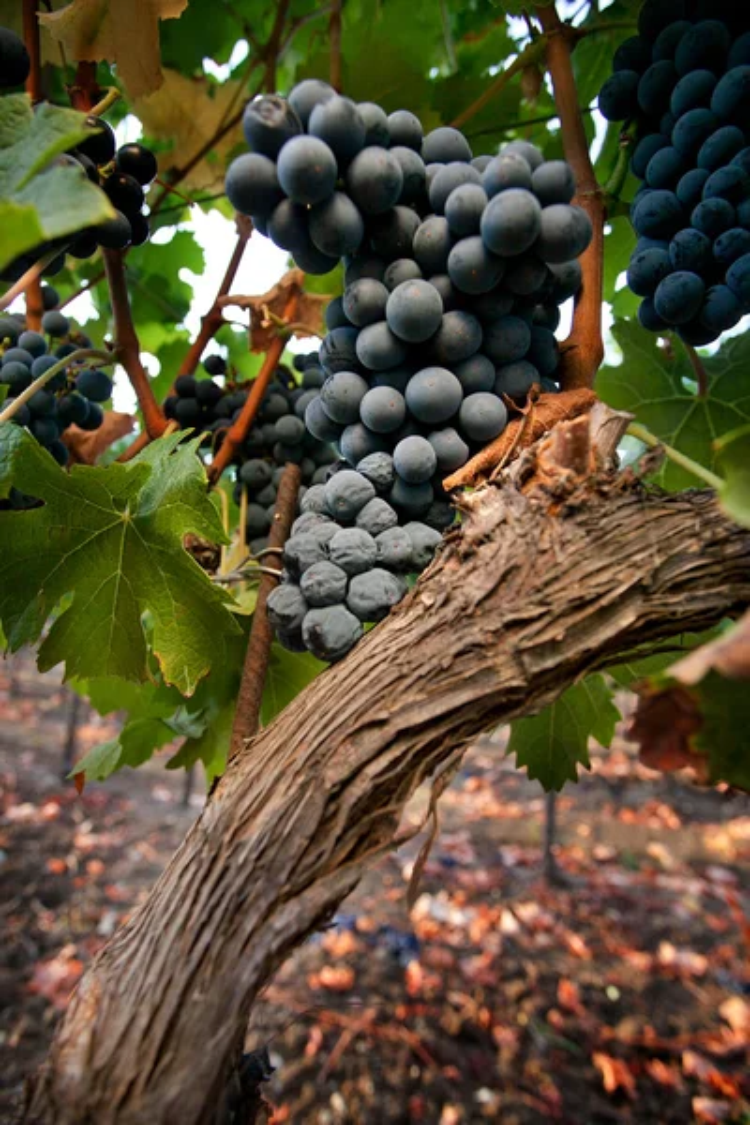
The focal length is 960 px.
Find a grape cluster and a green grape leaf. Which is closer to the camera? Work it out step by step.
Grape cluster: at (413, 274), depth ≈ 22.7 cm
Green grape leaf: at (565, 734), depth ≈ 32.3 cm
Depths: 22.7 < 32.3
Closer to the camera: grape cluster
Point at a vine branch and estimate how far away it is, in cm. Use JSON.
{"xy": [261, 621], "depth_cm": 26.7}
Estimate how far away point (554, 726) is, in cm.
32.3
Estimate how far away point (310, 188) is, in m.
0.201
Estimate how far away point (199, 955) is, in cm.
17.4
